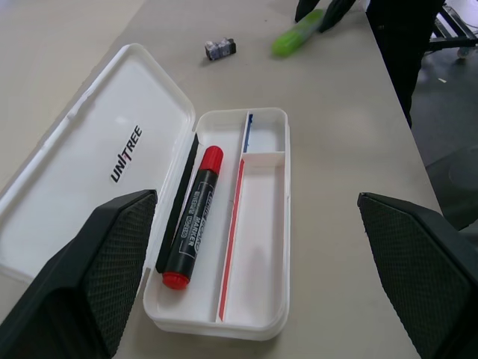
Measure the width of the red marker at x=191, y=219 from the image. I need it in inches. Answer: approximately 0.7 in
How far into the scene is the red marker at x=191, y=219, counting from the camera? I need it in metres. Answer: approximately 0.223 m
